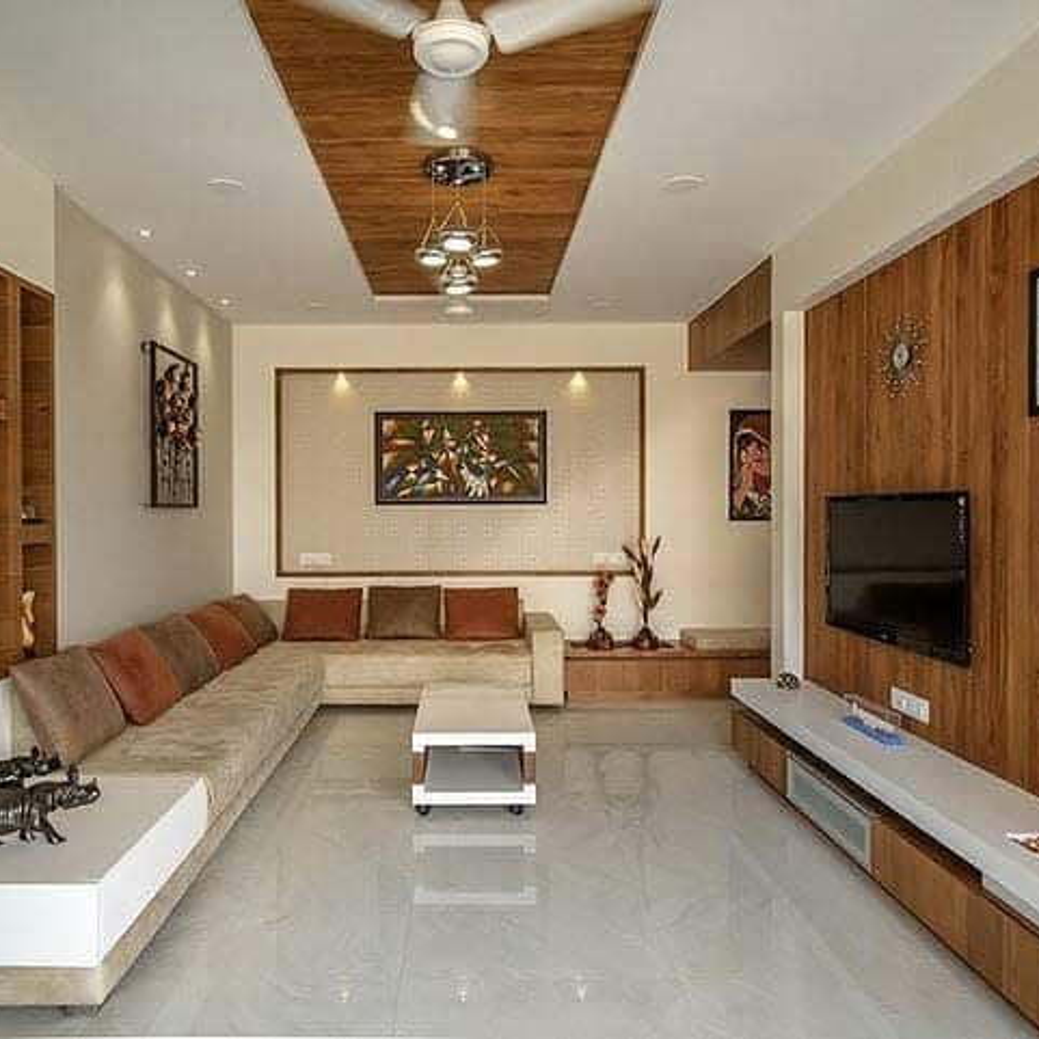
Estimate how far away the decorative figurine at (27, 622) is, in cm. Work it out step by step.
Edge pixels: (27, 588), (30, 656)
Physical size: about 30.9 cm
Size in pixels = sqrt((30 - 27)^2 + (656 - 588)^2) = 68 px
Focal length: about 940 px
Distance = focal length * physical size / size in pixels = 940 * 30.9 / 68 = 427.1 cm
